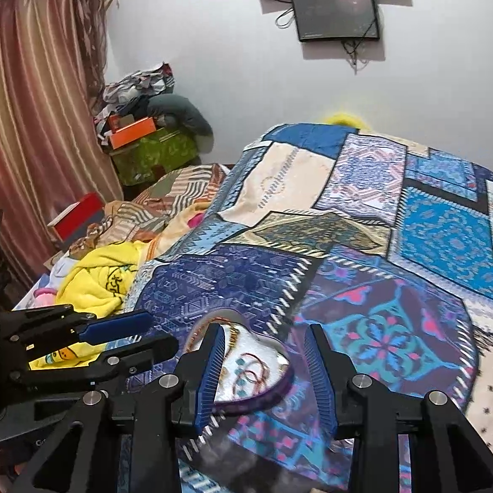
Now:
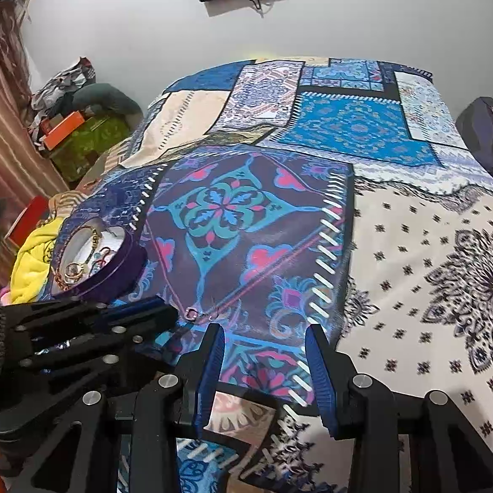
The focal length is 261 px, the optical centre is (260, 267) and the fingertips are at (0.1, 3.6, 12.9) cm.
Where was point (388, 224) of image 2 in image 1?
out of view
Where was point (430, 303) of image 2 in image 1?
out of view
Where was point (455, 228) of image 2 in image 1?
out of view
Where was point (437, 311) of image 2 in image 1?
out of view
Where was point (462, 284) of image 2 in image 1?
out of view
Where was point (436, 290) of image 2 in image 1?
out of view
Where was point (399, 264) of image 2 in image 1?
out of view
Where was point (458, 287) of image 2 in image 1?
out of view
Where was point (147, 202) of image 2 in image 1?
[292, 307]
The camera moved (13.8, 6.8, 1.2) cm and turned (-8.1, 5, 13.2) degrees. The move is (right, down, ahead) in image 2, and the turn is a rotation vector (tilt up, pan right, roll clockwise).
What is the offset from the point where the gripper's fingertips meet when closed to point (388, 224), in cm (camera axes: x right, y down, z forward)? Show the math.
Match in image 1: out of view, so can't triangulate
Depth ~ 17.1 cm
Right of the camera ~ 9.3 cm
Down from the camera ~ -3.2 cm
Offset = (right, down, depth) - fingertips = (9.3, -3.2, 17.1) - (0.1, 3.6, 12.9) = (9.2, -6.8, 4.2) cm
Between the fingers? no
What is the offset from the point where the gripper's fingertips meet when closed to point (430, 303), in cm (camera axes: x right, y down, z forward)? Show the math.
Match in image 1: out of view, so can't triangulate
Depth ~ 12.3 cm
Right of the camera ~ 9.6 cm
Down from the camera ~ 2.0 cm
Offset = (right, down, depth) - fingertips = (9.6, 2.0, 12.3) - (0.1, 3.6, 12.9) = (9.5, -1.6, -0.6) cm
Between the fingers? no
